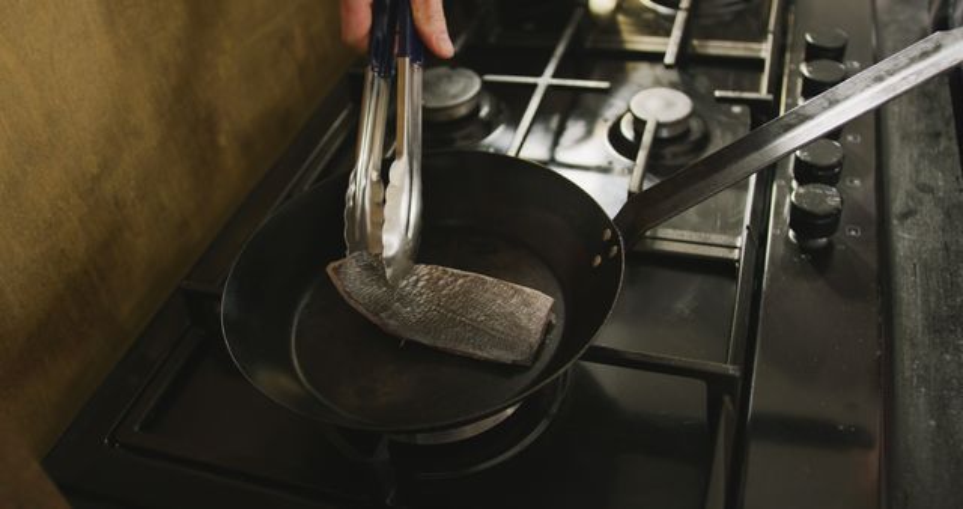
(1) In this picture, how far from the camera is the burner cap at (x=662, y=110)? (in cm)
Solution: Approximately 100.4 centimetres.
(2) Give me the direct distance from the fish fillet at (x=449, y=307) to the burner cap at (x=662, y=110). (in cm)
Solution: Approximately 26.0 centimetres.
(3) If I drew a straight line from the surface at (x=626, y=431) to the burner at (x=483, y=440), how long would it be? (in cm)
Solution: Approximately 9.1 centimetres.
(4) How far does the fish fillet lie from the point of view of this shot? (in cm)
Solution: Approximately 86.3 centimetres.
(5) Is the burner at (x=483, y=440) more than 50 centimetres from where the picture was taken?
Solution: Yes.
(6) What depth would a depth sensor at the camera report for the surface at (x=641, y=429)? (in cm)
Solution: Approximately 82.8 centimetres.
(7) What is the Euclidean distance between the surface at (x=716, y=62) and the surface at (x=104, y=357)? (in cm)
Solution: Approximately 55.7 centimetres.
